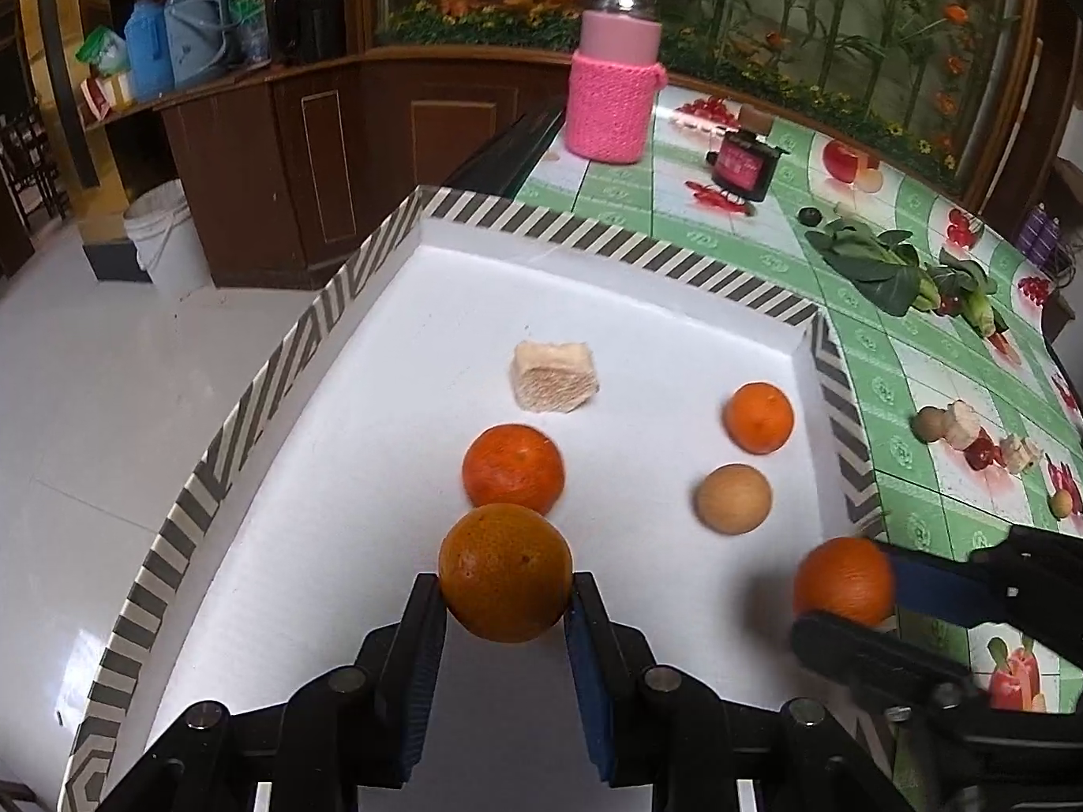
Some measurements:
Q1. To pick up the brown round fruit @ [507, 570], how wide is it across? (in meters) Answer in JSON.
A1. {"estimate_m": 0.03}

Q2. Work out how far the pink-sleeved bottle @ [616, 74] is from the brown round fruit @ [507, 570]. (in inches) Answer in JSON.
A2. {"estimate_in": 16}

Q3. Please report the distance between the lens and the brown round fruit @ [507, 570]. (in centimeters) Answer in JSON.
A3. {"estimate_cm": 10}

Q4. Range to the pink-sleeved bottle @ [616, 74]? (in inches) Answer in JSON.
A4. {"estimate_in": 12}

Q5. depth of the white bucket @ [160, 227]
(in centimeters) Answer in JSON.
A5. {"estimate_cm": 119}

